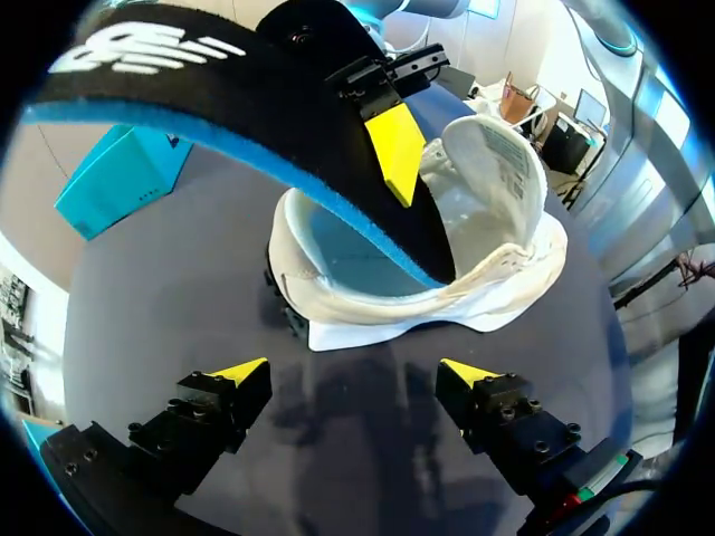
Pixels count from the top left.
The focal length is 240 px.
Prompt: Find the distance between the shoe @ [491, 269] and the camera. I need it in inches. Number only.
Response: 4.4

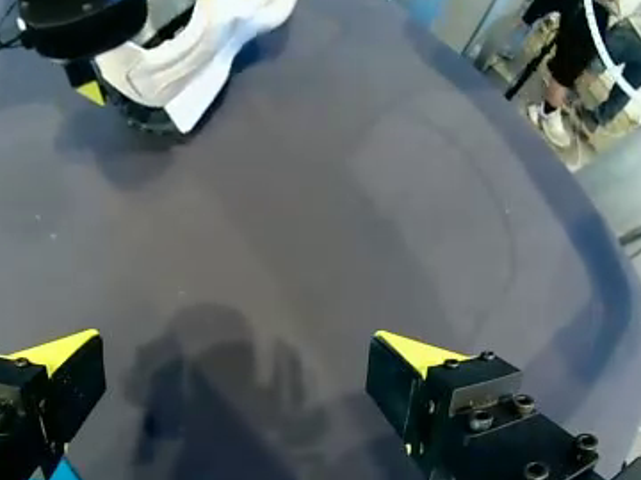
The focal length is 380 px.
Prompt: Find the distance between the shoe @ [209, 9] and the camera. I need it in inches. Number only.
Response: 9.8

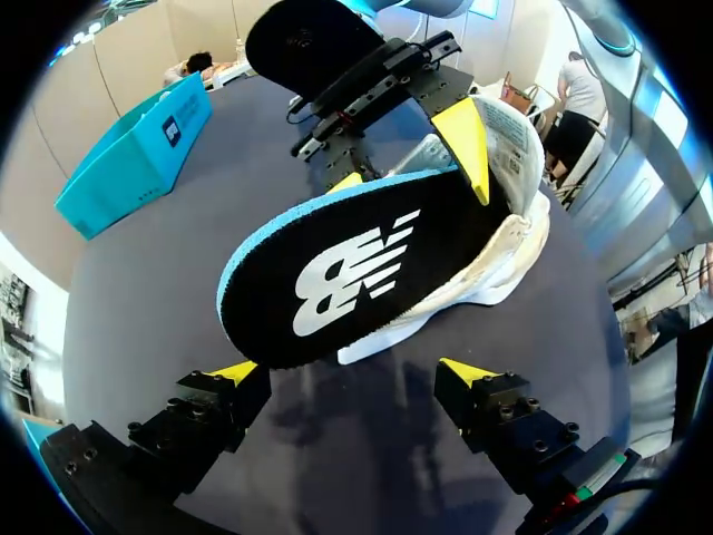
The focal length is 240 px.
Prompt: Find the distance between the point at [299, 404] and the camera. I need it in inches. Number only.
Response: 6.5

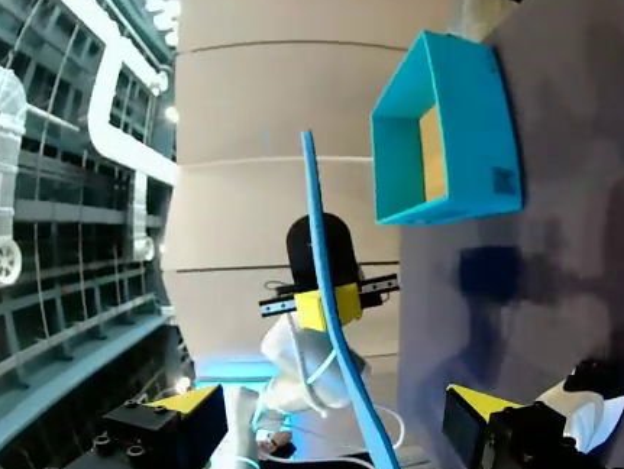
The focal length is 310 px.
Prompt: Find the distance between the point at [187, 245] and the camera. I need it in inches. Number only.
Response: 65.4

